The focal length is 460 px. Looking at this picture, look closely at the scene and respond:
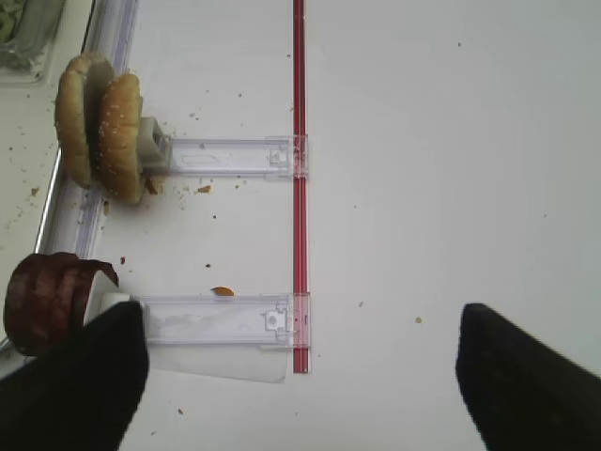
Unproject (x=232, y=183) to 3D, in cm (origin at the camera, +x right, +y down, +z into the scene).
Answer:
(-5.8, -2.3, 37.6)

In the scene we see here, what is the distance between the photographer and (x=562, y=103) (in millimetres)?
419

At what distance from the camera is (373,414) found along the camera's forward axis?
1.006ft

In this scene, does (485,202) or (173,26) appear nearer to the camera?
(485,202)

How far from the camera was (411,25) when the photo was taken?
17.80 inches

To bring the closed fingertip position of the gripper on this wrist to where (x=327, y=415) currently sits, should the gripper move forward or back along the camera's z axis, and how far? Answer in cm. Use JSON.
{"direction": "forward", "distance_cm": 18.6}

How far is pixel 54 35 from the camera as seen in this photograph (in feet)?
1.41

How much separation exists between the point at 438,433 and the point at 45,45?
0.45 m

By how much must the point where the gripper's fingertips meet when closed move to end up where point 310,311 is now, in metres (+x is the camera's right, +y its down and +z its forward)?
(0.005, 0.040, 0.214)

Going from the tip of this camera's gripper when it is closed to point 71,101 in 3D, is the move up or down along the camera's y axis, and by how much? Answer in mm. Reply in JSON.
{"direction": "up", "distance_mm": 101}

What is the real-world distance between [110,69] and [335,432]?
29.9 centimetres

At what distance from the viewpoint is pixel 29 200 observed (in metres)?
0.36

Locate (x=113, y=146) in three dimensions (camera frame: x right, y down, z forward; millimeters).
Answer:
(-124, -43, 302)

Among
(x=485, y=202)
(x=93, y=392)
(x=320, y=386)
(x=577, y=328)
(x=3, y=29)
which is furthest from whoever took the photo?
(x=3, y=29)

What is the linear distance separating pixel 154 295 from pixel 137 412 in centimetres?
7.8

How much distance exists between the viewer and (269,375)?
0.32 meters

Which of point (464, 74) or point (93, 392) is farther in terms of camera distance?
point (464, 74)

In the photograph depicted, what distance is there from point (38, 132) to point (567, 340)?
0.44 metres

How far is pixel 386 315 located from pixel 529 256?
4.86 inches

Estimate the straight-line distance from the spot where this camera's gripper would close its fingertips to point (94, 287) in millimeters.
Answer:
204

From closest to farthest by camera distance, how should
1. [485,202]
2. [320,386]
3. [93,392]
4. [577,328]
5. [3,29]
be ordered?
[93,392], [320,386], [577,328], [485,202], [3,29]

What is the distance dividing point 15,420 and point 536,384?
87 mm

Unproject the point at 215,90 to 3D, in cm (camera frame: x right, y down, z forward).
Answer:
(-7.9, -10.9, 41.4)

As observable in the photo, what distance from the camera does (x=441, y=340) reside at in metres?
0.33

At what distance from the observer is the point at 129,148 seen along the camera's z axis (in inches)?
11.91

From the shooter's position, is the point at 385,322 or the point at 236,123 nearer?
the point at 385,322

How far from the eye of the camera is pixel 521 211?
0.37 metres
